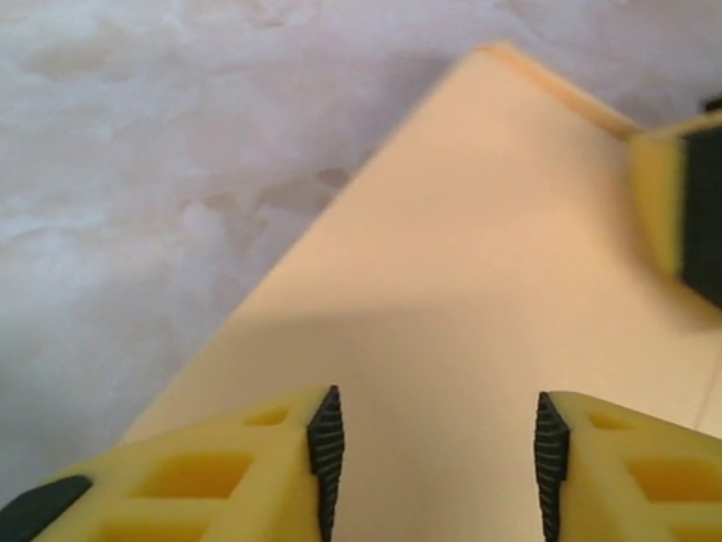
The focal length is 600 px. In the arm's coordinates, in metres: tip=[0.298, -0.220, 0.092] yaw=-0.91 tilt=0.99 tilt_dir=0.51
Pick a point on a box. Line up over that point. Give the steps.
Box: pixel (476, 287)
Going straight down, the gripper lands at: (384, 459)
Error right in the picture ≈ 0.024 m
Error up in the picture ≈ 0.045 m
Picture right, in the arm's axes = (cos(yaw), sin(yaw)) = (cos(-0.91), sin(-0.91)) = (0.614, -0.790)
Picture up, in the arm's axes = (-sin(yaw), cos(yaw)) = (0.790, 0.614)
Move = error right · picture right + error up · picture up = 0.024 · (0.614, -0.790) + 0.045 · (0.790, 0.614) = (0.050, 0.009) m
Target = tip + move = (0.298, -0.220) + (0.050, 0.009) = (0.348, -0.211) m
Distance to move = √(0.050² + 0.009²) = 0.051 m
Lined up to begin with (within 0.02 m)? 0.051 ≥ 0.02, so no
